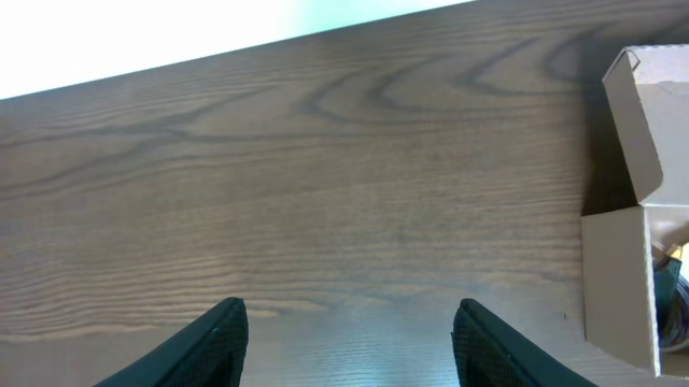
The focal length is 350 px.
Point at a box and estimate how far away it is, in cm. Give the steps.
Position in the image: (647, 76)
Edges: (635, 47), (635, 366)
Apparent span = 366 - 47 = 319 px
Actual span ~ 27.4 cm
Distance from the camera = focal length * actual span / apparent span = 350 * 27.4 / 319 = 30.1 cm
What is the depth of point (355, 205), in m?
0.421
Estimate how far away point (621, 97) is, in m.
0.317
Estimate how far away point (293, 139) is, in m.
0.446
